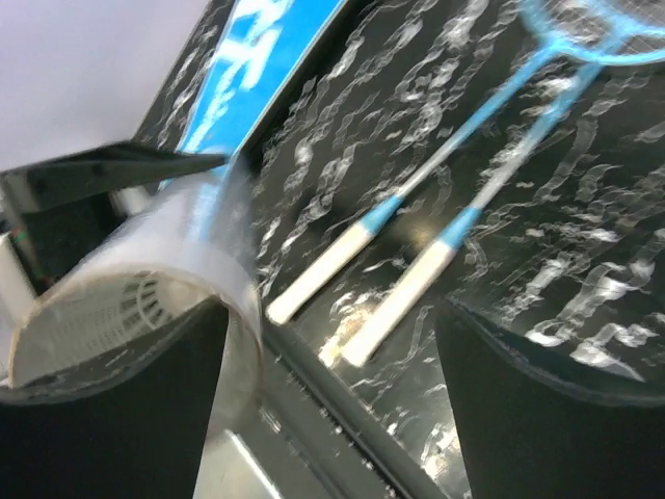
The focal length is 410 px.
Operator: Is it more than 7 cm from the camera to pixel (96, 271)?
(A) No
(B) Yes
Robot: B
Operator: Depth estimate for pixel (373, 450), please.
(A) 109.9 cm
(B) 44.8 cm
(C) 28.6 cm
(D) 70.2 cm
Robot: B
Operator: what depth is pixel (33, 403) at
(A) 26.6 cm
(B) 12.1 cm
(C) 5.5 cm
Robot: C
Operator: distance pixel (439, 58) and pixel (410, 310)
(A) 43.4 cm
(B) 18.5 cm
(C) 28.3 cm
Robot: C
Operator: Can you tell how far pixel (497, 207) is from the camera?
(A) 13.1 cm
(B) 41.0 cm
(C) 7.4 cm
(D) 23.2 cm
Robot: B
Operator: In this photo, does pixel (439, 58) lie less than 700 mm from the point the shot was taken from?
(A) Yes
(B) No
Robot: A
